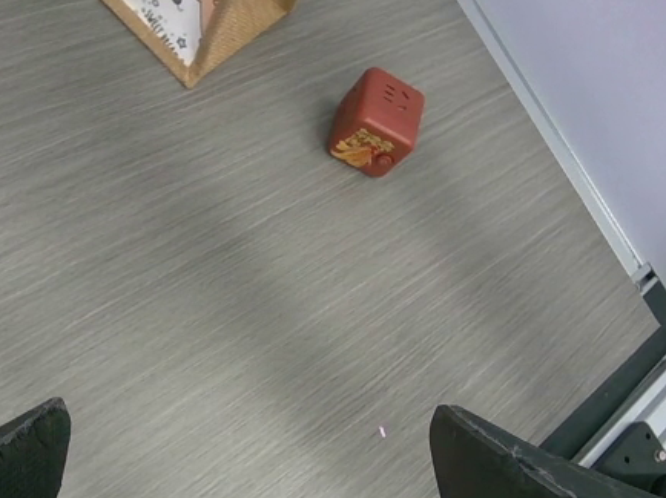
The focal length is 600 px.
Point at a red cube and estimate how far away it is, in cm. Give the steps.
Position in the image: (378, 118)
Opposite edges: (354, 166), (401, 81)
Size in pixels = sqrt((401 - 354)^2 + (166 - 81)^2) = 97 px
Physical size ≈ 7.5 cm
Depth = focal length * physical size / size in pixels = 600 * 7.5 / 97 = 46.4 cm
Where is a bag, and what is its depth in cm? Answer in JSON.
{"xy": [194, 16], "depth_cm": 45.4}
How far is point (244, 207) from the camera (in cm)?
46.7
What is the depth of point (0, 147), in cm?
40.7
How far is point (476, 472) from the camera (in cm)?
12.0
